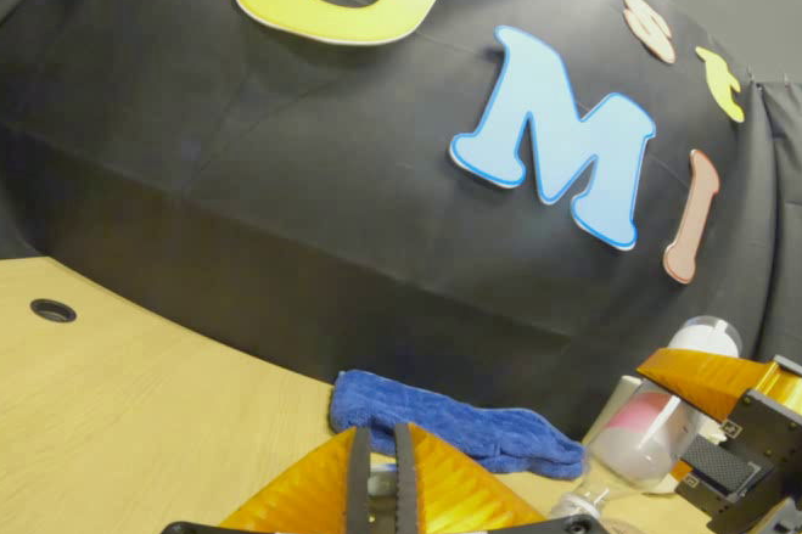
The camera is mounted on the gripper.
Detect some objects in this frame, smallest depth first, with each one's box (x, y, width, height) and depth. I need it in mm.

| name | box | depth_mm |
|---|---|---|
| blue towel | [330, 371, 253, 108] | 429 |
| blue letter M | [450, 26, 206, 225] | 557 |

